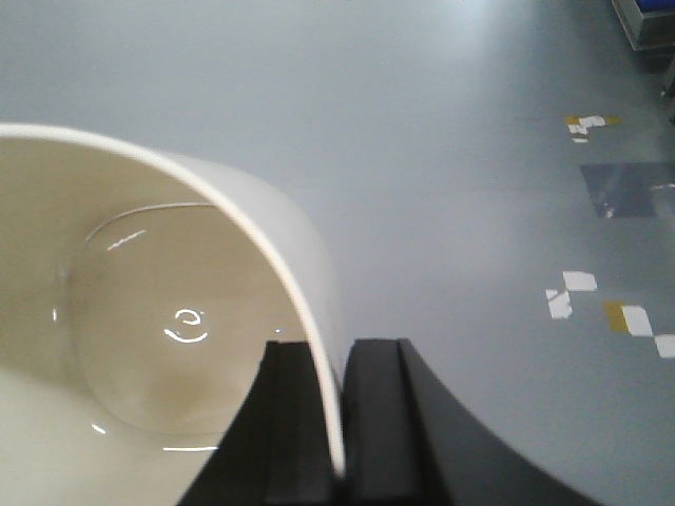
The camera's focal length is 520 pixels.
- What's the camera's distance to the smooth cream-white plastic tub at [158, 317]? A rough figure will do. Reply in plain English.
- The distance from the camera to the smooth cream-white plastic tub at [158, 317] is 18 centimeters.
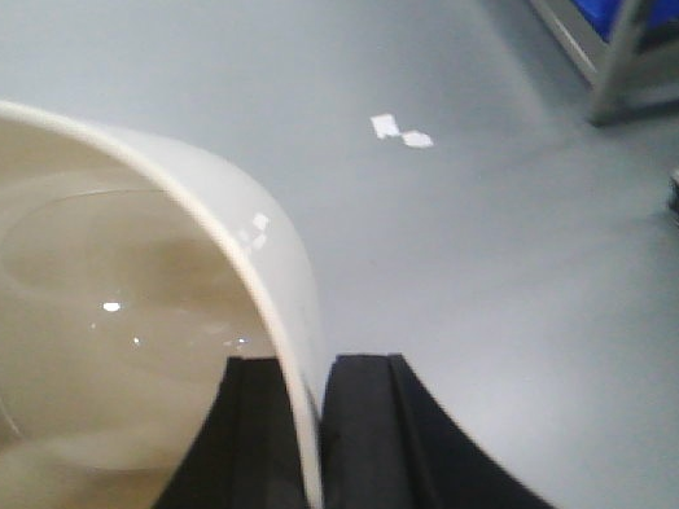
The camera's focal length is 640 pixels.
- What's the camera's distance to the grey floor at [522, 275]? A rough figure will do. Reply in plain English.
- The distance from the camera to the grey floor at [522, 275] is 126 centimeters.
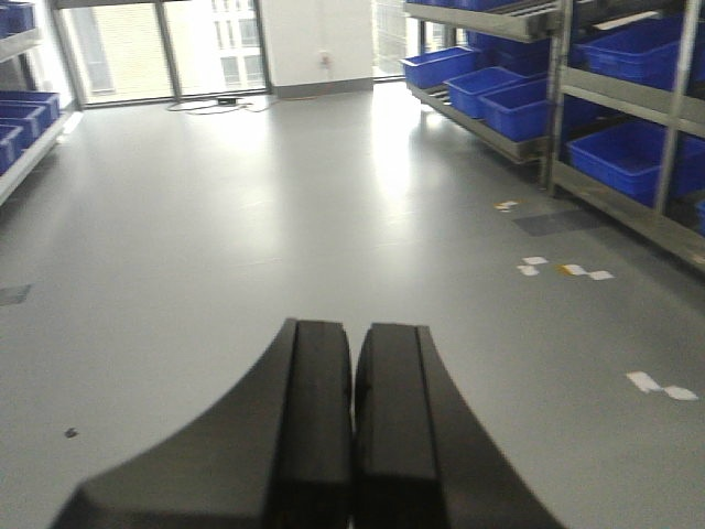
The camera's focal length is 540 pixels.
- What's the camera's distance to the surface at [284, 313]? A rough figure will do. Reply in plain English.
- The distance from the camera to the surface at [284, 313] is 174 centimeters.
